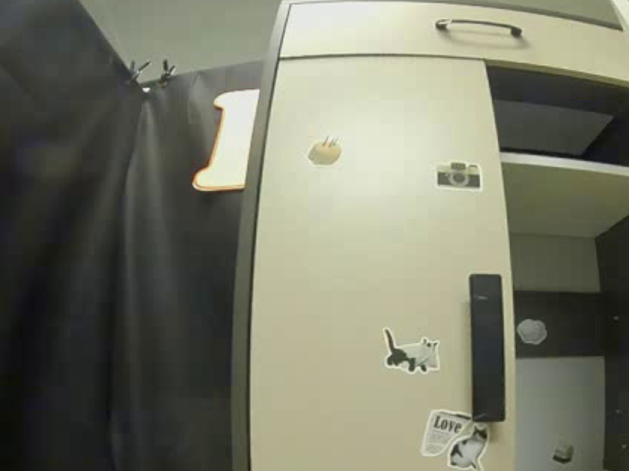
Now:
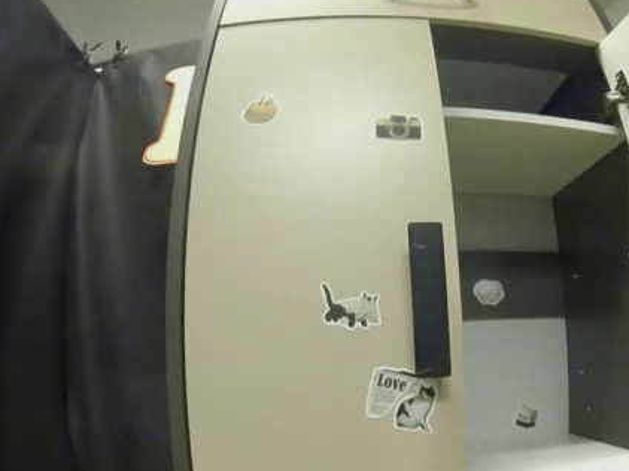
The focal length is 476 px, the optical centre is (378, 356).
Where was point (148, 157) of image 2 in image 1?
[198, 182]
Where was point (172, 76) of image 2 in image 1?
[220, 101]
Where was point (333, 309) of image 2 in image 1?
[394, 353]
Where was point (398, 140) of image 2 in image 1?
[458, 188]
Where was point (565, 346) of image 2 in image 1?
[603, 385]
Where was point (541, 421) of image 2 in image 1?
[577, 456]
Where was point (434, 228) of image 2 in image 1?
[494, 280]
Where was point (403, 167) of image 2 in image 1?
[462, 216]
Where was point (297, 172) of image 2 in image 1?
[362, 217]
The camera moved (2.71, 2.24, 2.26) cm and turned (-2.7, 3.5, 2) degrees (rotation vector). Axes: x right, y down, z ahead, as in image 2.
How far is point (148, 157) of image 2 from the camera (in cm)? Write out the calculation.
Same point in image 1: (198, 182)
Lens distortion: too large to triangulate
Depth by eye ~ 81.1 cm
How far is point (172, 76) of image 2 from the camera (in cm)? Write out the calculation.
Same point in image 1: (220, 101)
Lens distortion: too large to triangulate
Depth by eye ~ 81.9 cm
